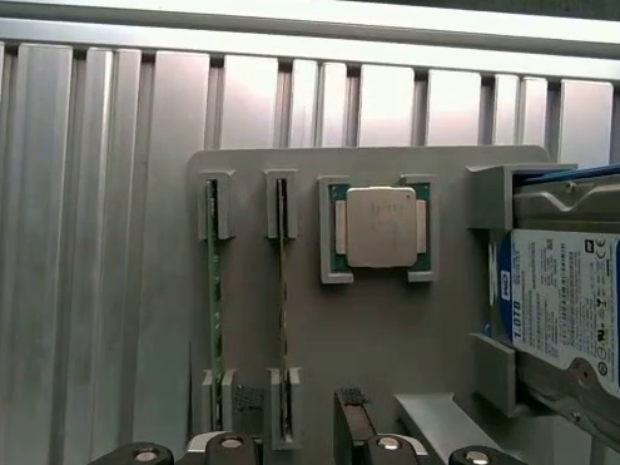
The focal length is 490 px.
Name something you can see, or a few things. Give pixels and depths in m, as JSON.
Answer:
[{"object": "blue-labelled hard drive", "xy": [570, 313], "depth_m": 0.209}, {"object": "grey holder plate", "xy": [378, 336], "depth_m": 0.283}, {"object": "square silver processor", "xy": [381, 228], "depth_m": 0.267}]

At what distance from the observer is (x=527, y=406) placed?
25.2 centimetres

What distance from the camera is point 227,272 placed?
0.898ft

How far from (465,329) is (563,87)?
0.508 feet

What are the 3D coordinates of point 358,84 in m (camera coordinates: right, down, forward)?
(0.029, -0.087, 0.291)

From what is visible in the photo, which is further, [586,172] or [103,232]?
[103,232]

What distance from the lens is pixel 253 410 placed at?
0.274 m

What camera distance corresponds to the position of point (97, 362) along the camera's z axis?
0.916 ft

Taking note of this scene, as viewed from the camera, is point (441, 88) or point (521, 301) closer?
point (521, 301)

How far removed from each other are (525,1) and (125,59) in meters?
1.187

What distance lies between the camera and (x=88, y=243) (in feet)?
0.910

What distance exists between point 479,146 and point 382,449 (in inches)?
8.91

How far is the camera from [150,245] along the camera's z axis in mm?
279

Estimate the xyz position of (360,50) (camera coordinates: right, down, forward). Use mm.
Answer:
(29, -107, 288)

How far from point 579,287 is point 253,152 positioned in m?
0.170

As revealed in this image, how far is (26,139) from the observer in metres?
0.272

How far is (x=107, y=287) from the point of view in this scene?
27.9cm

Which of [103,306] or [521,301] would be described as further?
[103,306]
